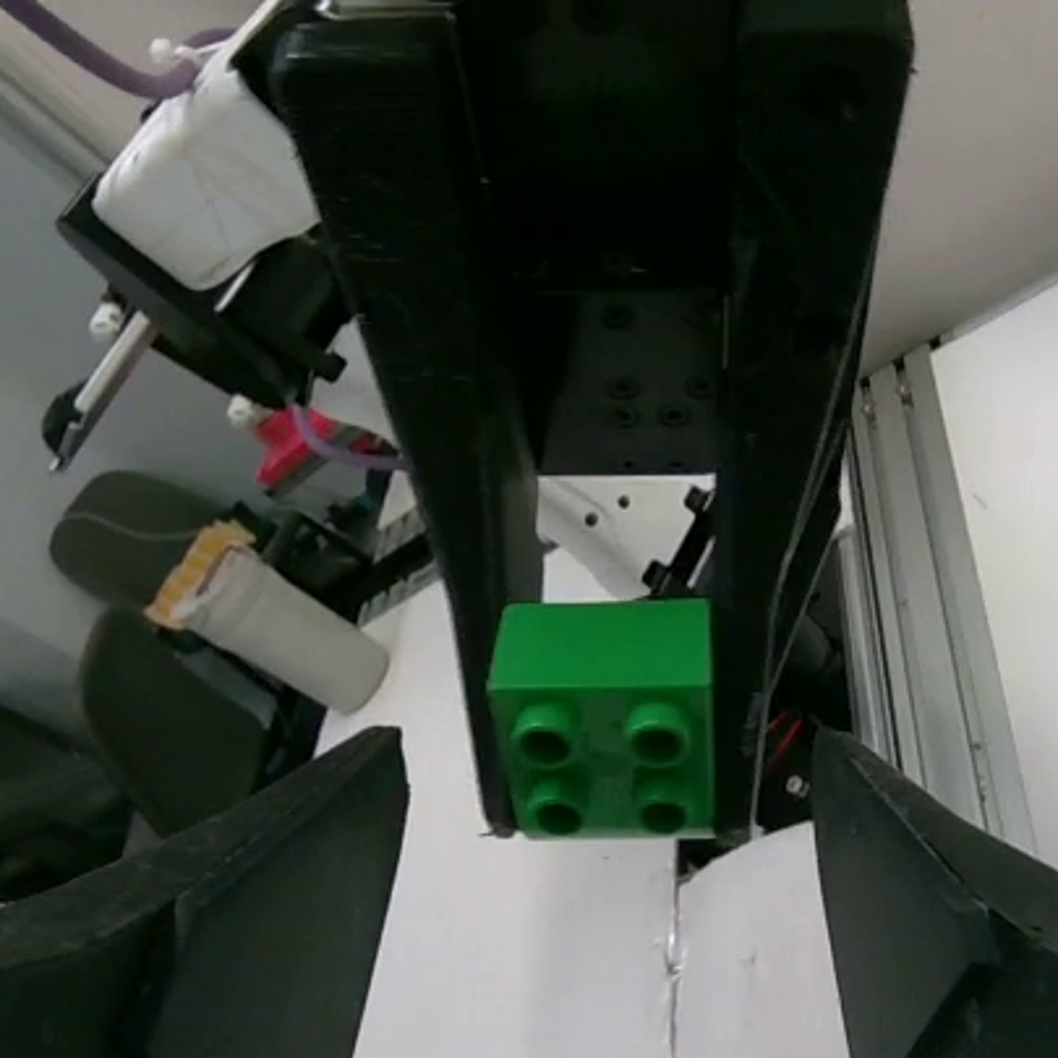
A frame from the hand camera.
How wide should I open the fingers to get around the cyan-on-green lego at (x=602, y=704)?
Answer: 3.1 centimeters
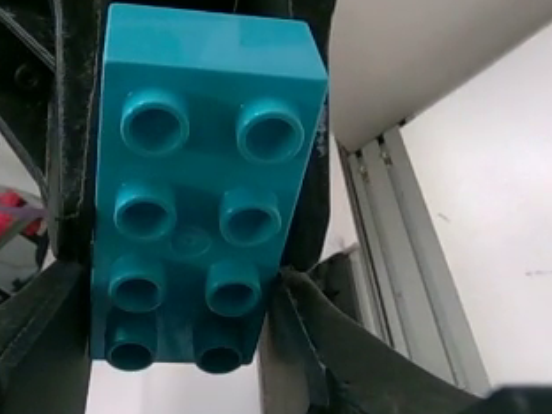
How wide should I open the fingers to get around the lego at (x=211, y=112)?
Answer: 3.1 centimeters
